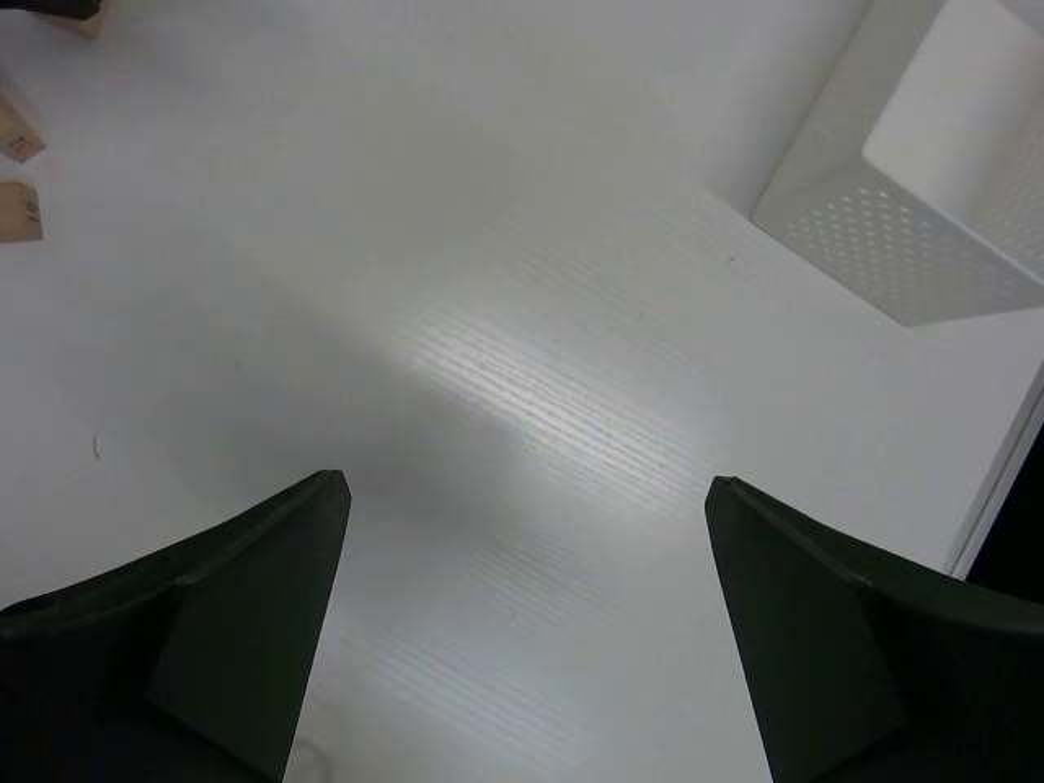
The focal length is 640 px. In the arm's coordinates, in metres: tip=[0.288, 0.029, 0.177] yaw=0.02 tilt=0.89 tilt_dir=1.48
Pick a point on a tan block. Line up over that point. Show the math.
Tan block: at (20, 204)
Going straight down, the gripper lands at: (478, 451)
Gap right in the picture ~ -0.216 m
Gap up in the picture ~ 0.120 m
Picture right, in the arm's axes = (cos(yaw), sin(yaw)) = (cos(0.02), sin(0.02)) = (1.000, 0.020)
Picture up, in the arm's axes = (-sin(yaw), cos(yaw)) = (-0.020, 1.000)
Move = gap right * picture right + gap up * picture up = -0.216 * (1.000, 0.020) + 0.120 * (-0.020, 1.000) = (-0.218, 0.116) m
Target = tip + move = (0.288, 0.029) + (-0.218, 0.116) = (0.070, 0.145) m
Distance to move = sqrt((-0.218)**2 + 0.116**2) = 0.247 m
Already lined up (within 0.02 m)? 0.247 >= 0.02, so no
